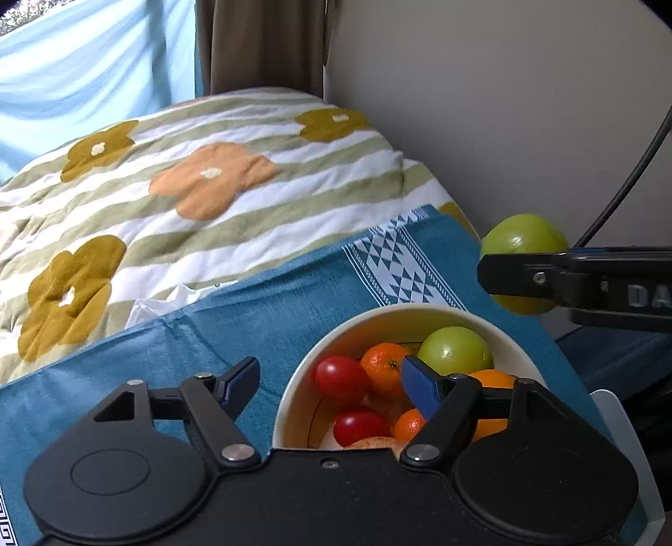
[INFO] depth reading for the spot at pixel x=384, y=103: 93.4cm
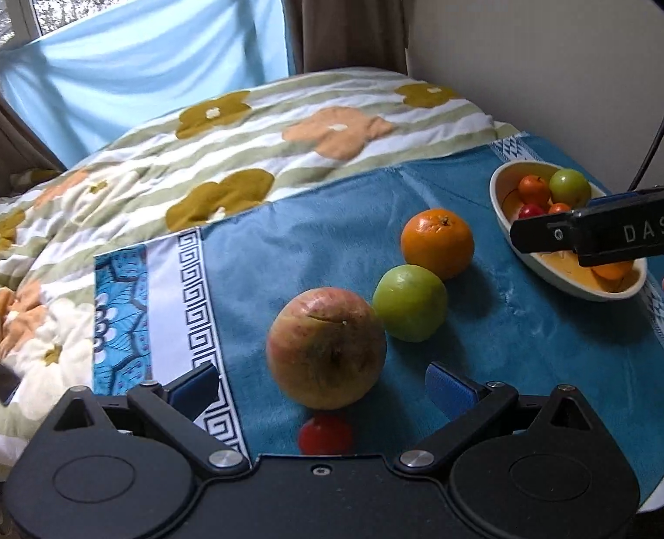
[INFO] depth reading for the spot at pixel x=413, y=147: 75.4cm
